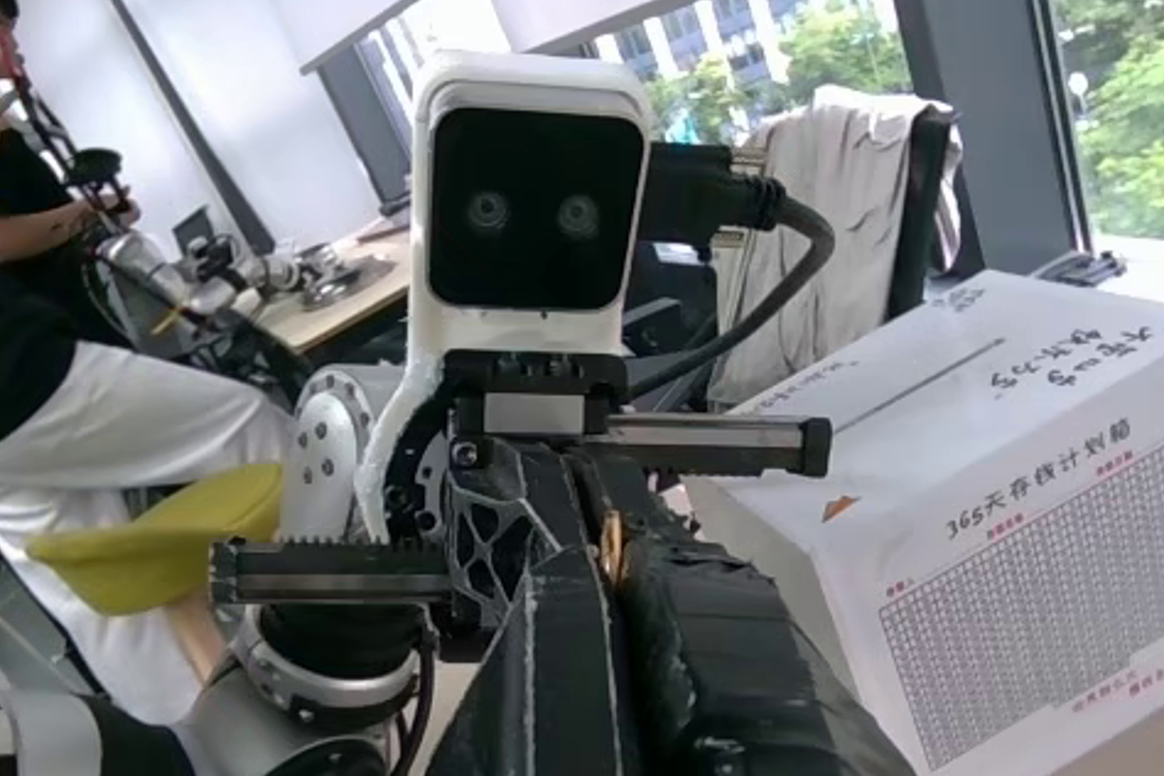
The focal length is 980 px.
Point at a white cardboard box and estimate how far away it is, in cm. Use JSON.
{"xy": [1012, 553], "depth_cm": 31.8}
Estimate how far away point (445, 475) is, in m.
0.186
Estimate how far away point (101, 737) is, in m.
0.317
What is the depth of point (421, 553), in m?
0.184
